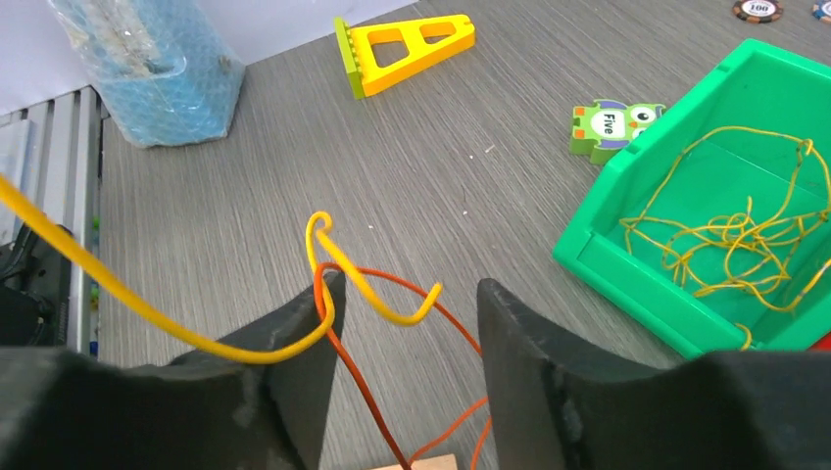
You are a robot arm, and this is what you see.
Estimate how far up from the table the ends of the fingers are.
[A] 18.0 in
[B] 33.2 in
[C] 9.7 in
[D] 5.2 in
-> [D] 5.2 in
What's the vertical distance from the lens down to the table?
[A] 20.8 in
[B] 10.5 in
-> [B] 10.5 in
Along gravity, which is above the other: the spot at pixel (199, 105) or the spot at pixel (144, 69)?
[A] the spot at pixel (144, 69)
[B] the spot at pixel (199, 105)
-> [A] the spot at pixel (144, 69)
